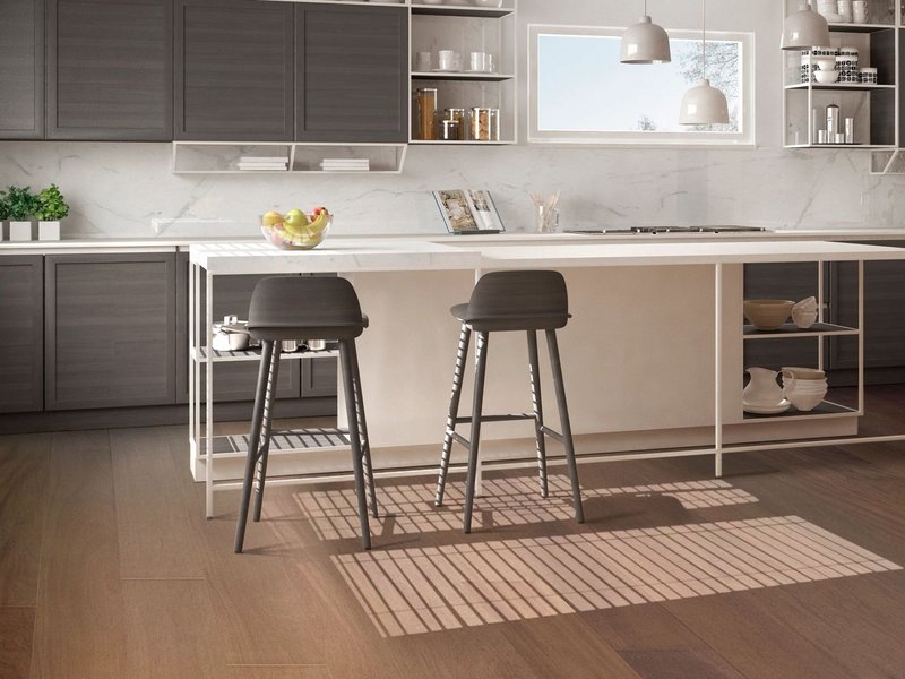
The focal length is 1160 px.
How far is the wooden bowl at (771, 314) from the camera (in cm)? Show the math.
Opposite edges: (743, 313), (791, 313)
Actual size ≈ 20.3 cm
Size in pixels = 791 - 743 = 48 px
Distance = focal length × actual size / size in pixels = 1160 × 20.3 / 48 = 490.6 cm
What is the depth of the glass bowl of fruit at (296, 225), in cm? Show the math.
Opposite edges: (260, 227), (331, 221)
Actual size ≈ 25.1 cm
Size in pixels = √((331 - 260)² + (227 - 221)²) = 71 px
Distance = focal length × actual size / size in pixels = 1160 × 25.1 / 71 = 410.1 cm
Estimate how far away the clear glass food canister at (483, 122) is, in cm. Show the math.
Opposite edges: (485, 107), (485, 142)
Actual size ≈ 18.8 cm
Size in pixels = 142 - 107 = 35 px
Distance = focal length × actual size / size in pixels = 1160 × 18.8 / 35 = 623.1 cm
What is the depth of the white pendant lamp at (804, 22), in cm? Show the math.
Opposite edges: (804, 0), (804, 49)
Actual size ≈ 20.1 cm
Size in pixels = 49 - 0 = 49 px
Distance = focal length × actual size / size in pixels = 1160 × 20.1 / 49 = 475.8 cm
